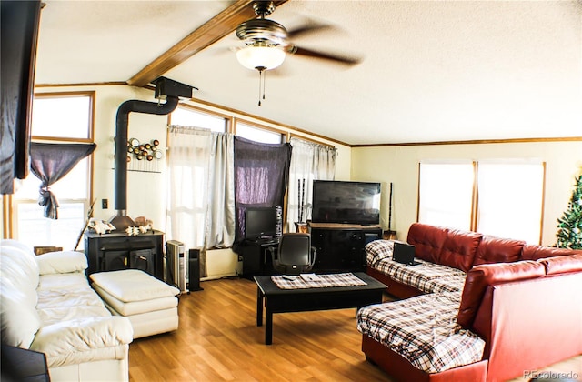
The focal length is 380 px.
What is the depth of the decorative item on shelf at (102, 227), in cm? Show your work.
Endpoints: (89, 221), (115, 229)
True size ≈ 31.6 cm
Size in the image = √((115 - 89)² + (229 - 221)²) = 27 px
Depth = focal length × true size / size in the image = 380 × 31.6 / 27 = 444.7 cm
